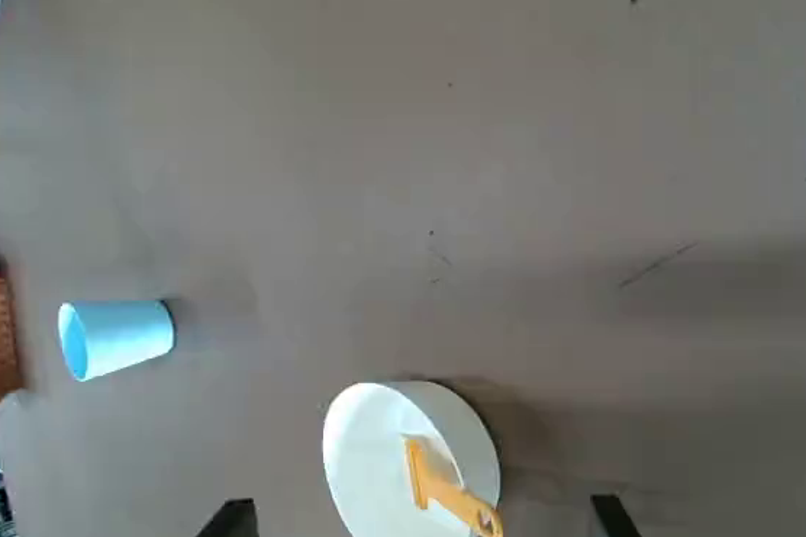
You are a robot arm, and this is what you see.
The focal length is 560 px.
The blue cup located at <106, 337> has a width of 0.063 m.
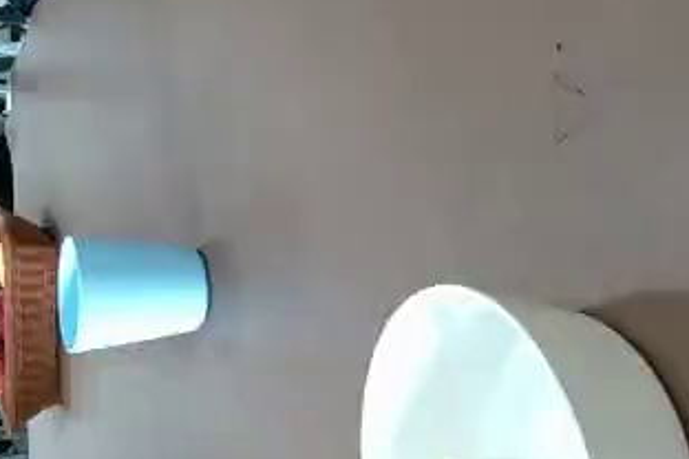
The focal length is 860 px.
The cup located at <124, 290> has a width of 0.064 m.
